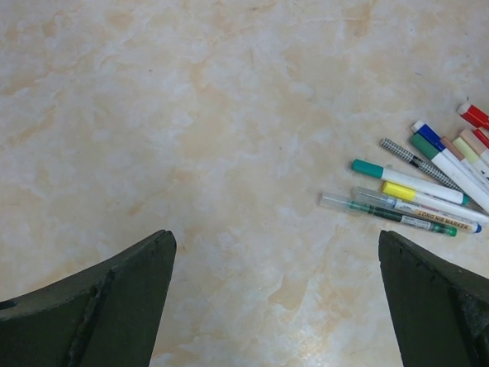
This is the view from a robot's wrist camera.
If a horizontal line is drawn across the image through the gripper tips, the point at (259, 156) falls above it.
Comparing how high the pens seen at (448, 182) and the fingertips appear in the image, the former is higher.
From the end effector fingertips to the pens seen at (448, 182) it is 28 cm.
